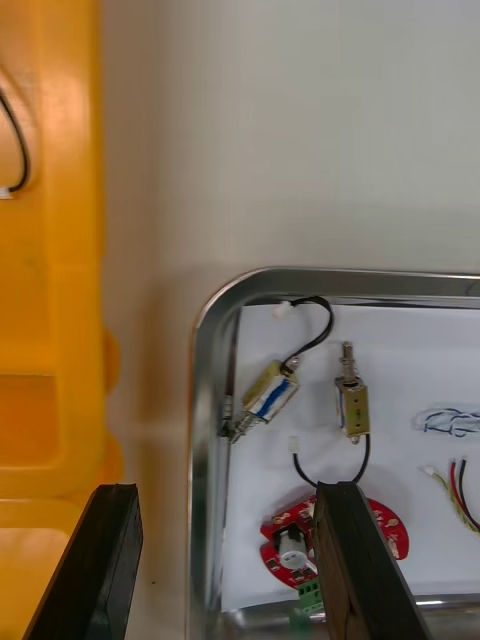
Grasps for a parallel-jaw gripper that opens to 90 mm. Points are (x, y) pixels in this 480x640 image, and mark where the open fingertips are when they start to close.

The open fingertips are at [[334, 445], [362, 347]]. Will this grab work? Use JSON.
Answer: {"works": true}

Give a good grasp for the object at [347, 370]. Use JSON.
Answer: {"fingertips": [[315, 392], [379, 388]]}

